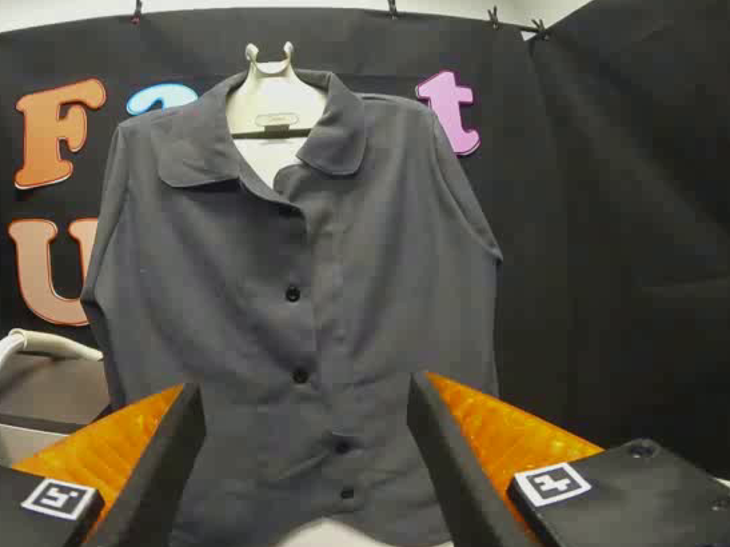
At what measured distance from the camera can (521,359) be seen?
1.30m

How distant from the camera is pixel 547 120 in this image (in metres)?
1.41

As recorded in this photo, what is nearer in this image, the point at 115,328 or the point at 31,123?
the point at 115,328

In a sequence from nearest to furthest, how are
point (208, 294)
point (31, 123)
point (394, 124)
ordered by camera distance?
point (208, 294) < point (394, 124) < point (31, 123)

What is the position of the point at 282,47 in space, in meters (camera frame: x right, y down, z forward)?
(-0.228, -0.760, 1.107)

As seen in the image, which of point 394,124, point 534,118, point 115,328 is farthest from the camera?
point 534,118

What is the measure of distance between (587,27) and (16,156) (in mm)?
1930

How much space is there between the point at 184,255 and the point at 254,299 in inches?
3.52

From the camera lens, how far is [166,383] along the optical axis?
391 millimetres

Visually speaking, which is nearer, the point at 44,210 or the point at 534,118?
the point at 44,210

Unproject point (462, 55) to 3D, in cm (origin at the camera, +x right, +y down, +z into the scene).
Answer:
(36.9, -84.3, 131.5)

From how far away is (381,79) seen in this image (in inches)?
46.71

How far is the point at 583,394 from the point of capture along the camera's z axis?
50.89 inches

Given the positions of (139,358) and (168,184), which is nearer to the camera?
(139,358)

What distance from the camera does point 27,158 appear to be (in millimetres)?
852

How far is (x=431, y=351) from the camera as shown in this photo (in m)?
0.47

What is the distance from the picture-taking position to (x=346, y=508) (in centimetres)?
43.7

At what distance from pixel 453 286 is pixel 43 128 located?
1115 millimetres

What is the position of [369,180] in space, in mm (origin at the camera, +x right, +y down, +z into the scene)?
(6, -120, 486)

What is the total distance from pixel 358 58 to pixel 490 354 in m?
1.11

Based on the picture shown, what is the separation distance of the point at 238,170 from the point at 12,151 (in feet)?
3.04

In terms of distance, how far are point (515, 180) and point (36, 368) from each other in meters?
1.37

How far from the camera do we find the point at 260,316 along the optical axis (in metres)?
0.43
